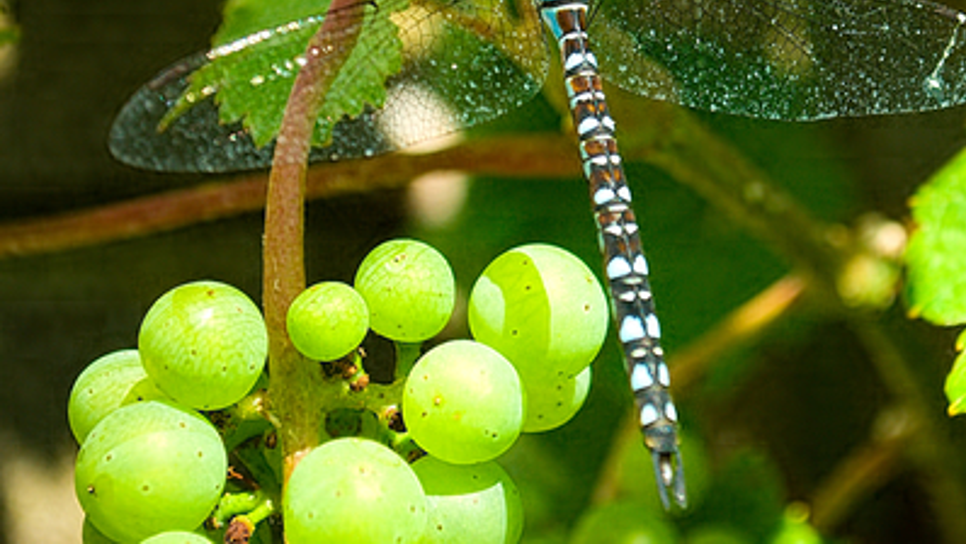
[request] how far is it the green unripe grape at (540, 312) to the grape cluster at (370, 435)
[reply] 1.7 centimeters or so.
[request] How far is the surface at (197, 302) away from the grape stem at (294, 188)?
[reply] My estimate is 1.2 centimeters.
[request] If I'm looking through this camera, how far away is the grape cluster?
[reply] The grape cluster sits about 15.6 centimeters away.
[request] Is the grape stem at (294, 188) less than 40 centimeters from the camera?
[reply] yep
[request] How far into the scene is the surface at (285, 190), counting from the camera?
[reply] Looks like 15.7 centimeters.
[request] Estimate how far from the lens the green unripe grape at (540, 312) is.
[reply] It's about 15.8 centimeters away.
